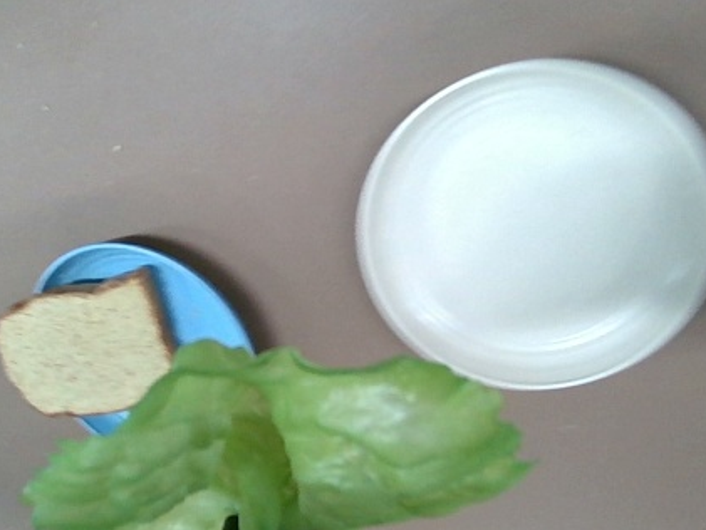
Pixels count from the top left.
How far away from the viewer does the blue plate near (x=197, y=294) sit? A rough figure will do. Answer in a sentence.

Along the camera's viewing axis, the blue plate near (x=197, y=294) is 48 cm out.

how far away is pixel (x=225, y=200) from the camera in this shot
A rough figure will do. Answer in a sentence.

The distance between the lens and pixel (x=225, y=200) is 45 cm.

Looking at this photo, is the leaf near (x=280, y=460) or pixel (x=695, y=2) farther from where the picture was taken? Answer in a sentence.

For the leaf near (x=280, y=460) versus pixel (x=695, y=2), the deeper object is pixel (x=695, y=2).

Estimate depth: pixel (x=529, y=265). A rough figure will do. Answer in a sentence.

The depth of pixel (x=529, y=265) is 41 cm.

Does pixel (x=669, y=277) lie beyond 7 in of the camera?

yes

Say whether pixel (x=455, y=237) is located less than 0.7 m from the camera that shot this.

yes

